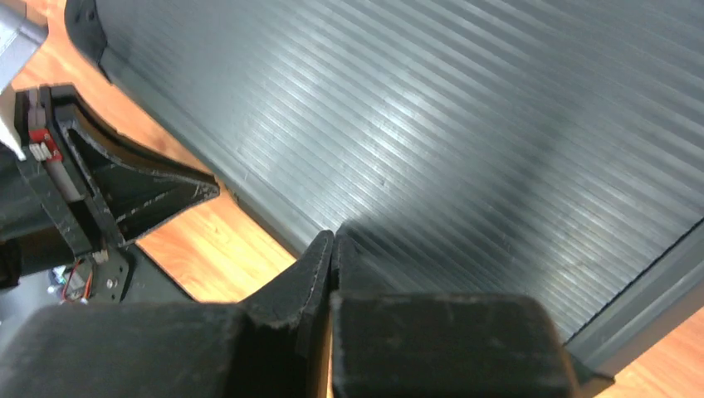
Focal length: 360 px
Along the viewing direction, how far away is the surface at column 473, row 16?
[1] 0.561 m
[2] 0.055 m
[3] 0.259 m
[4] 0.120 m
4
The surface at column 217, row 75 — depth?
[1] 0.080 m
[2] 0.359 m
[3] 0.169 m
3
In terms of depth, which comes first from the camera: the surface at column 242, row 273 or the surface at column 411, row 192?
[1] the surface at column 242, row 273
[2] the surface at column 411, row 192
2
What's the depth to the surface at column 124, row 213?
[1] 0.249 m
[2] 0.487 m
1
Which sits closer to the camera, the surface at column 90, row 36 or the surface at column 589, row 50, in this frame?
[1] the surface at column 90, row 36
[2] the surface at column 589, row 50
2
